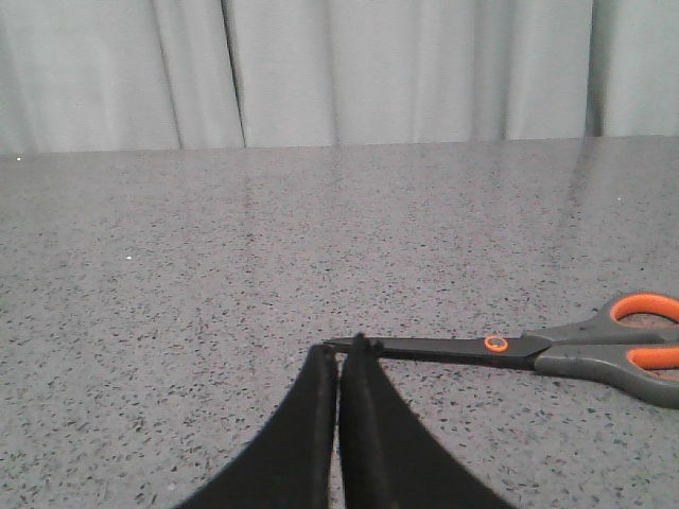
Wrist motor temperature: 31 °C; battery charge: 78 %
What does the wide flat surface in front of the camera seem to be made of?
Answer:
Granite or similar stone
As seen in the photo, which lies farther from the camera: the scissors at (552, 355) or the spot at pixel (300, 74)?
Answer:
the spot at pixel (300, 74)
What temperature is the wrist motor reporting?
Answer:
31 °C
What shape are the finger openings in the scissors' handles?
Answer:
They are rounded, elongated loops.
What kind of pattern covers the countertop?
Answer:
Fine dark and light speckles
